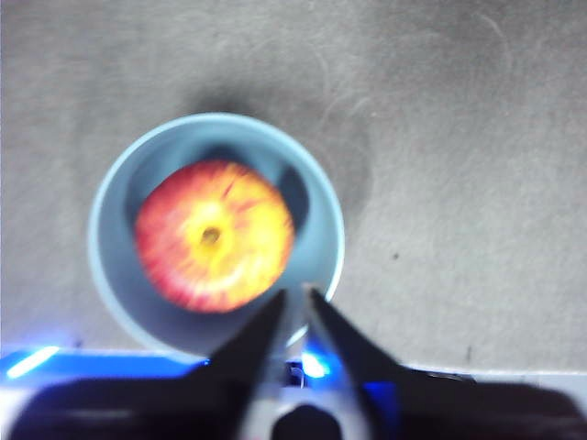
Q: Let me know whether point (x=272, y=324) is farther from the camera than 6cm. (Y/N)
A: Y
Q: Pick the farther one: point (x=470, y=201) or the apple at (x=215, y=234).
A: point (x=470, y=201)
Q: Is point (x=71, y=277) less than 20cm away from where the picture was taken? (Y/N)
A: N
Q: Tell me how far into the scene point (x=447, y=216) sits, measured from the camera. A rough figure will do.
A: 25cm
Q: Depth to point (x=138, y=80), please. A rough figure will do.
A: 24cm
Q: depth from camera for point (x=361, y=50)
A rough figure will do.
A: 24cm
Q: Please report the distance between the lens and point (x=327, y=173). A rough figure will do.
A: 25cm
